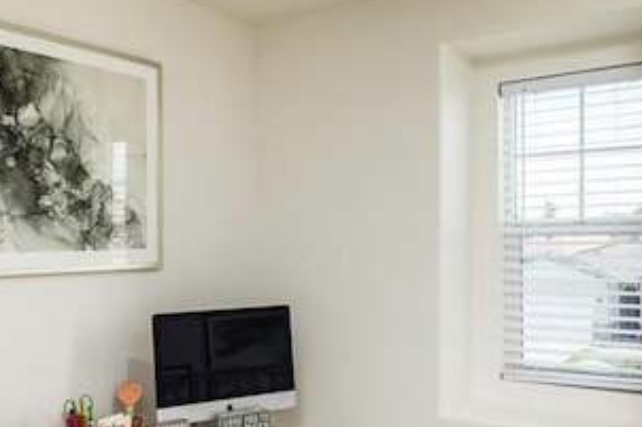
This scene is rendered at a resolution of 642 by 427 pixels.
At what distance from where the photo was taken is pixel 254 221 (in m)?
3.02

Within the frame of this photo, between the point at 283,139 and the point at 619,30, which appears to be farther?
the point at 283,139

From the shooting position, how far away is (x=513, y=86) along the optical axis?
2639 mm

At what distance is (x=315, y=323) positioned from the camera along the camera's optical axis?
282 cm

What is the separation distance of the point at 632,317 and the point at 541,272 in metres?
0.34

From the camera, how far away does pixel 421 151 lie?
8.42 feet

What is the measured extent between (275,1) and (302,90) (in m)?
0.37

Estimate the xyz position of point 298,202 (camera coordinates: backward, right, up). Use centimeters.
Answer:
(-290, -9, 4)

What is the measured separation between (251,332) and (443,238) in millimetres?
776

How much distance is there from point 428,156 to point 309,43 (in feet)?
2.43

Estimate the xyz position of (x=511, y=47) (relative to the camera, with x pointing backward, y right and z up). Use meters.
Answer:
(-2.56, 0.69, 0.60)

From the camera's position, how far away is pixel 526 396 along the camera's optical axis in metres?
2.55

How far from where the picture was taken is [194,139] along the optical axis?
2758 mm

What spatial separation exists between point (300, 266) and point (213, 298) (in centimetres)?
38

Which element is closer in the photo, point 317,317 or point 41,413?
point 41,413

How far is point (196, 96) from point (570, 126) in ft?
4.66

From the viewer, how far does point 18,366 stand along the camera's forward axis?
2.11 metres

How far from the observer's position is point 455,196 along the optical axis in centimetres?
261

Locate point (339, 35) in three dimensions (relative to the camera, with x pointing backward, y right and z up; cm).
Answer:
(-280, 7, 71)

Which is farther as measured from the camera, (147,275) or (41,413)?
(147,275)

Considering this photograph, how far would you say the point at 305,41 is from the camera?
9.54ft
